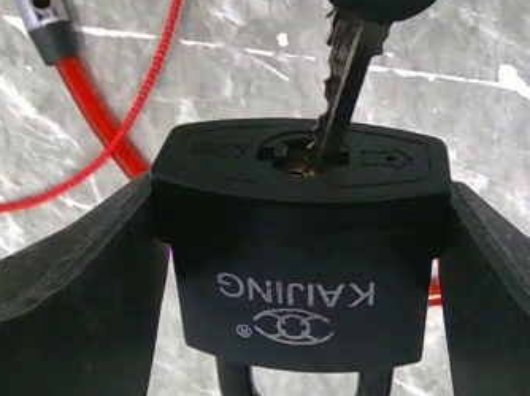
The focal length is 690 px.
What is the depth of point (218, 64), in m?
0.397
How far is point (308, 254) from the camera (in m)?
0.126
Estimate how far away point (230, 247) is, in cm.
12.8
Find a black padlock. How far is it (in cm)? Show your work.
Pixel: (303, 249)
Opposite edges: (178, 283), (429, 283)
Span in pixels = 429 - 178 = 251 px
True span ≈ 5.0 cm
Depth = focal length · true span / span in pixels = 690 · 5.0 / 251 = 13.7 cm
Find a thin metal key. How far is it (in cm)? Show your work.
Pixel: (356, 40)
Opposite edges: (315, 171), (361, 19)
Span in pixels = √((361 - 315)² + (171 - 19)²) = 159 px
True span ≈ 2.9 cm
Depth = focal length · true span / span in pixels = 690 · 2.9 / 159 = 12.6 cm
